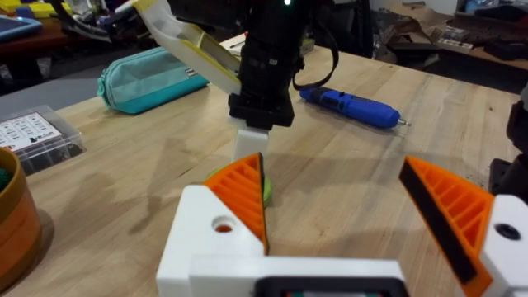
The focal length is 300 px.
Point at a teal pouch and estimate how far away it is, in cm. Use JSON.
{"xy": [148, 78], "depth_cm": 56.8}
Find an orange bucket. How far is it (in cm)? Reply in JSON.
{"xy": [12, 223], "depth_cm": 27.3}
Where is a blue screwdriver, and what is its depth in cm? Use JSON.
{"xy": [351, 106], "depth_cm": 57.5}
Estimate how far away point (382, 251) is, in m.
0.35
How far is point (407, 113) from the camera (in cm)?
63.2
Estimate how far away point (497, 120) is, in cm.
62.5
